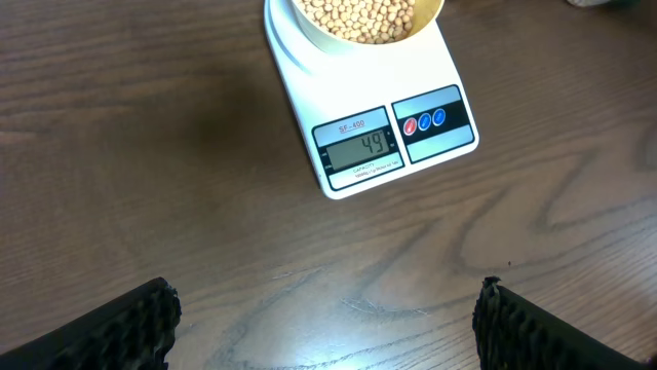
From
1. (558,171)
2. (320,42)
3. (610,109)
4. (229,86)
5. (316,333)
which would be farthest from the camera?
(610,109)

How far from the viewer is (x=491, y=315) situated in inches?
3.78

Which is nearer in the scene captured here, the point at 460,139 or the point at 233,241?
the point at 233,241

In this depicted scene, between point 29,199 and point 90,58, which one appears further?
point 90,58

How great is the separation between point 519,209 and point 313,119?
211mm

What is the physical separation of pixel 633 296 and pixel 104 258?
18.54 inches

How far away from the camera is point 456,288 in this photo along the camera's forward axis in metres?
0.29

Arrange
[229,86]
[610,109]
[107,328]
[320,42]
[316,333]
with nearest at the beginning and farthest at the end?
[107,328] < [320,42] < [316,333] < [229,86] < [610,109]

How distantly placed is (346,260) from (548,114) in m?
0.25

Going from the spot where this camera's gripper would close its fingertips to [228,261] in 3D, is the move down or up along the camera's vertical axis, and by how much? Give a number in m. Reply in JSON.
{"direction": "down", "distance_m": 0.027}

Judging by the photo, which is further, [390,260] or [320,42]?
[390,260]

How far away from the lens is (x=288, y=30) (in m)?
0.26

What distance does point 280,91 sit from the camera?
29.4 centimetres

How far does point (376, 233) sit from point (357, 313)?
0.07m

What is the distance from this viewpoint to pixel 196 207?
0.27 meters

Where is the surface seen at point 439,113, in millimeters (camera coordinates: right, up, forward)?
(95, 63, 293)

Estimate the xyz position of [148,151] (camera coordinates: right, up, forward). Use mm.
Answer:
(-148, 28, 269)

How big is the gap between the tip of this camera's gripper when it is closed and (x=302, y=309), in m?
0.19

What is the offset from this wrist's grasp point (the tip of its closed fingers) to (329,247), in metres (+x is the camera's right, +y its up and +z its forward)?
(-0.001, -0.018, 0.184)

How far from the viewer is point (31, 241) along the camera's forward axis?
0.24 meters

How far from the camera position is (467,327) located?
28.7cm

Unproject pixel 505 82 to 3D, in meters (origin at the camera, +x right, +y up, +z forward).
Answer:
(0.174, 0.103, 0.332)

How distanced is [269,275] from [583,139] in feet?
1.10

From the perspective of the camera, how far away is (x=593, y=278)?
31.4 cm

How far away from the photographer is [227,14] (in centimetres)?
29.8

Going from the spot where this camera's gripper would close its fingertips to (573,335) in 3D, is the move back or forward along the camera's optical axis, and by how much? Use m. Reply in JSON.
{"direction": "back", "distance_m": 0.028}

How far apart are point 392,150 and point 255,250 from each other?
141 millimetres
